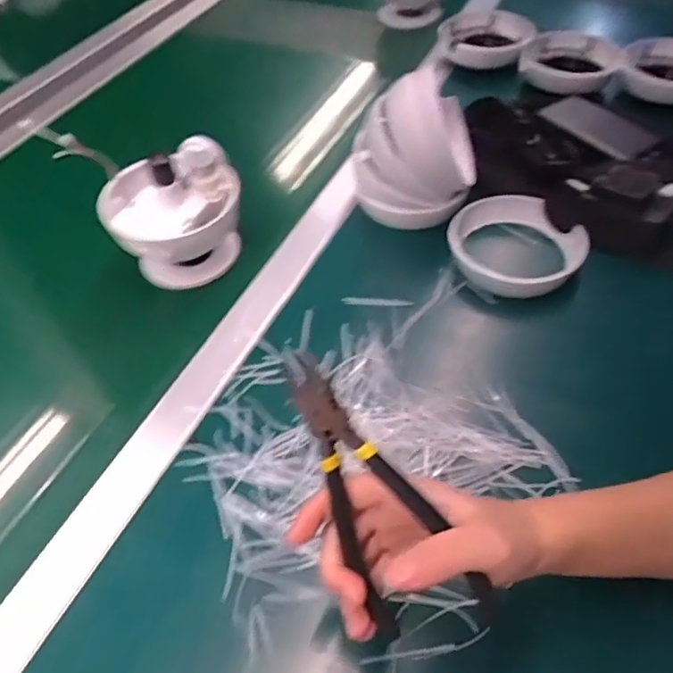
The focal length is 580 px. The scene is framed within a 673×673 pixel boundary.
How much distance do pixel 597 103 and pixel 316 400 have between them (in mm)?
599

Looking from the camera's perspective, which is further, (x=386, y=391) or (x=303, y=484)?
(x=386, y=391)

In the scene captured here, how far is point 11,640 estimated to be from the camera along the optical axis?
47.5 cm

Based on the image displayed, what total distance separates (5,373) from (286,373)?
749mm

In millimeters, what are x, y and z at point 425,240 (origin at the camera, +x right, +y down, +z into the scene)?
(89, -96, 586)

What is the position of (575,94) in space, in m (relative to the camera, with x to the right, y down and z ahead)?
(0.286, -0.290, 0.700)

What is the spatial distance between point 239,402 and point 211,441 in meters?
0.037

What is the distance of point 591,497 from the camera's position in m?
0.324

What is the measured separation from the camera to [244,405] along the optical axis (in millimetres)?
457

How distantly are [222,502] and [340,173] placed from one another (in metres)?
0.369

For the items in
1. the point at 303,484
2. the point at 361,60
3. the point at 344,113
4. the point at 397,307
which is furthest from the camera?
the point at 344,113

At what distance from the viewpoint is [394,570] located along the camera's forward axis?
0.827ft

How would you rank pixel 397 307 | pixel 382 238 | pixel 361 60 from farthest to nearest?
pixel 361 60 → pixel 382 238 → pixel 397 307

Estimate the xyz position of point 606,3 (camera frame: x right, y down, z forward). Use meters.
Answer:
(0.473, -0.584, 1.024)

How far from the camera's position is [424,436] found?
1.419 ft

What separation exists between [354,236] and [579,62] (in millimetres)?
447

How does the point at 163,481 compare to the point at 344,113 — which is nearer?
the point at 163,481

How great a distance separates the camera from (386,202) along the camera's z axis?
564mm

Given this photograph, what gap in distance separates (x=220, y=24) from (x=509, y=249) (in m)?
0.612

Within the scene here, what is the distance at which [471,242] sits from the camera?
1.920 feet

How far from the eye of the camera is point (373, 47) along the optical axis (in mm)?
845

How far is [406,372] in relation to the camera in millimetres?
477

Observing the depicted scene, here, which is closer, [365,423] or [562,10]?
[365,423]
